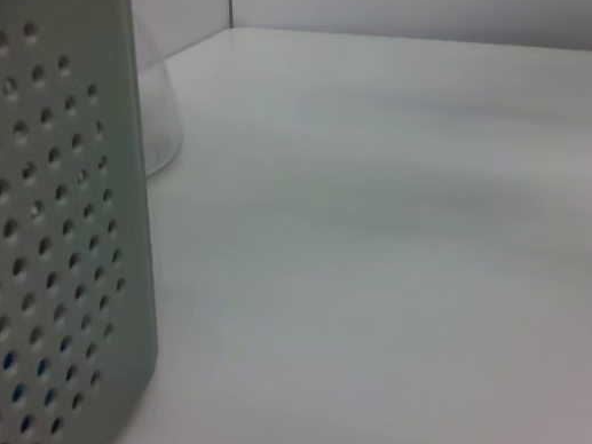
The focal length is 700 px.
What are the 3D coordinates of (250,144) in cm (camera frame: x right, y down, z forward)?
(-3.2, -5.4, 48.1)

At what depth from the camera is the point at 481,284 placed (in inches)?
12.81

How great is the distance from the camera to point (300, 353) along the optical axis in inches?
11.04

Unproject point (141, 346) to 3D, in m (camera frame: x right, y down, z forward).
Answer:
(-0.053, 0.043, 0.238)

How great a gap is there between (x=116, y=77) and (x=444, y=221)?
0.23m

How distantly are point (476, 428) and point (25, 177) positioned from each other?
0.17 metres

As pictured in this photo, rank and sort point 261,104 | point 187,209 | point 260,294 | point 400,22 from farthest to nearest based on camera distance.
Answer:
1. point 400,22
2. point 261,104
3. point 187,209
4. point 260,294

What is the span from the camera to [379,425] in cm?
24.6

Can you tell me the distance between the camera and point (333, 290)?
32.1 cm

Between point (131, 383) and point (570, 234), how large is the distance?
244 mm

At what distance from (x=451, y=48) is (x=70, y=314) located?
23.12 inches

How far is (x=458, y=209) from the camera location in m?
0.39

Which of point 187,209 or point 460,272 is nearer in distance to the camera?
point 460,272

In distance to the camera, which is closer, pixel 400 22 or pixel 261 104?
pixel 261 104

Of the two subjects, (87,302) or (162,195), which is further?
(162,195)

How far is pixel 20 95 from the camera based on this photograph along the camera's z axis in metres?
0.16

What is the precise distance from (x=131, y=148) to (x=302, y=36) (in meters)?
0.58

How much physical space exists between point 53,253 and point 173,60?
52.6cm

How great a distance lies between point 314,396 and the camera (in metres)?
0.26

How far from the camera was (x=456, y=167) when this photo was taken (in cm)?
44.5

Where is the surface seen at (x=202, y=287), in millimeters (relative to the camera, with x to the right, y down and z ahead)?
(-44, 31, 322)

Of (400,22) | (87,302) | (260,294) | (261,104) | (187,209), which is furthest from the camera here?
(400,22)

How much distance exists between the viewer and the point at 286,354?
0.917 ft
